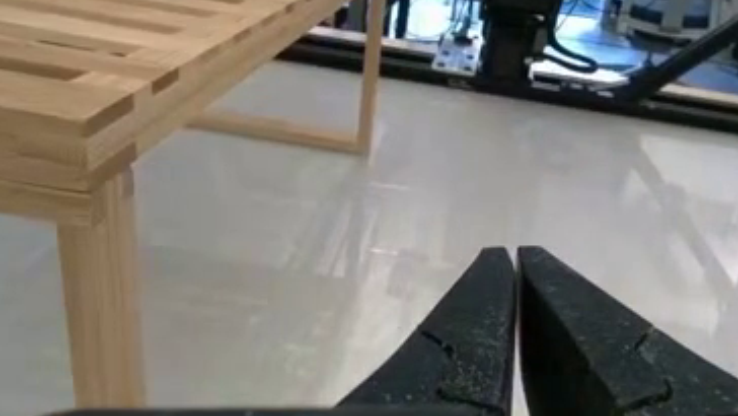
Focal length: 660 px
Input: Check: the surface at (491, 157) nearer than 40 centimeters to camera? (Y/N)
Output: N
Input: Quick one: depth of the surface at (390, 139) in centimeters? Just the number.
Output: 60.7
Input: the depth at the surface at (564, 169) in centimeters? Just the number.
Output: 58.6
